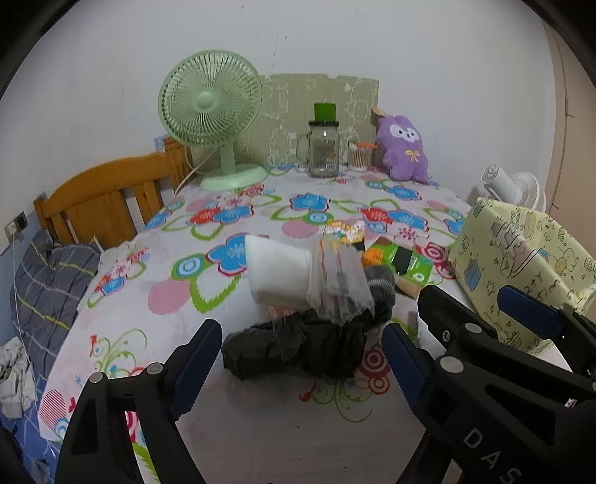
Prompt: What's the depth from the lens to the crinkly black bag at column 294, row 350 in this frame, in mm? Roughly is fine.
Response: 134 mm

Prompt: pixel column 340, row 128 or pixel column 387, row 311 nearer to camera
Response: pixel column 387, row 311

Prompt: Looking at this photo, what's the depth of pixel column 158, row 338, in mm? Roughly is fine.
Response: 178 mm

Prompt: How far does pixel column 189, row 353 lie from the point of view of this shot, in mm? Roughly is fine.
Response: 78 mm

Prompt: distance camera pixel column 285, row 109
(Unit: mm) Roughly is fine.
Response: 540 mm

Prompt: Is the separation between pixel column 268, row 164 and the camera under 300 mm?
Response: no

